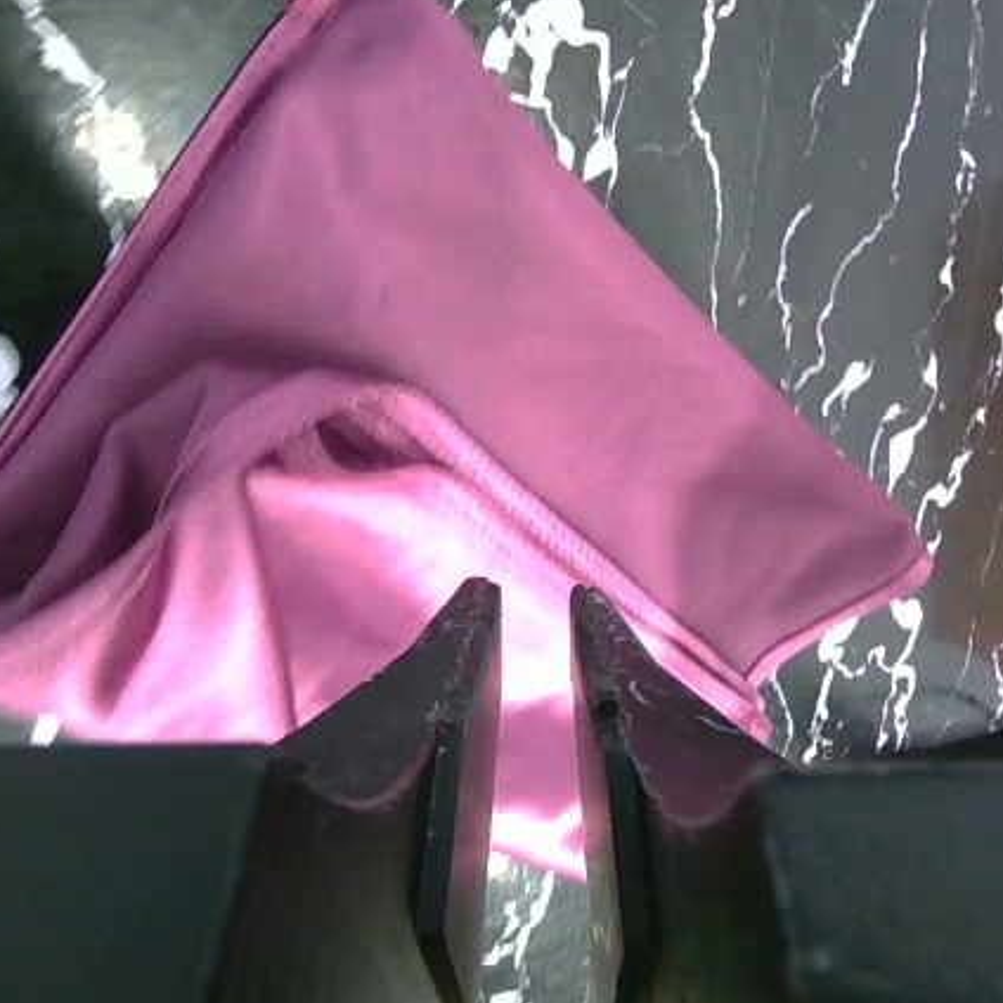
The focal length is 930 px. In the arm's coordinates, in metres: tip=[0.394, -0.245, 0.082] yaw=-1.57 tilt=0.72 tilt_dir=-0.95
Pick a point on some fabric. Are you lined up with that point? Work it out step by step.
Fabric: at (372, 367)
Where the gripper would land if lowered straight down: (393, 478)
Error right in the image ≈ 0.001 m
Error up in the image ≈ 0.021 m
Image right, in the arm's axes = (cos(yaw), sin(yaw)) = (cos(-1.57), sin(-1.57)) = (0.001, -1.000)
Image up, in the arm's axes = (-sin(yaw), cos(yaw)) = (1.000, 0.001)
Move = error right · image right + error up · image up = 0.001 · (0.001, -1.000) + 0.021 · (1.000, 0.001) = (0.021, -0.001) m
Target = tip + move = (0.394, -0.245) + (0.021, -0.001) = (0.415, -0.246) m
Distance to move = √(0.021² + (-0.001)²) = 0.021 m
Lined up (within 0.02 m)? 0.021 ≥ 0.02, so no
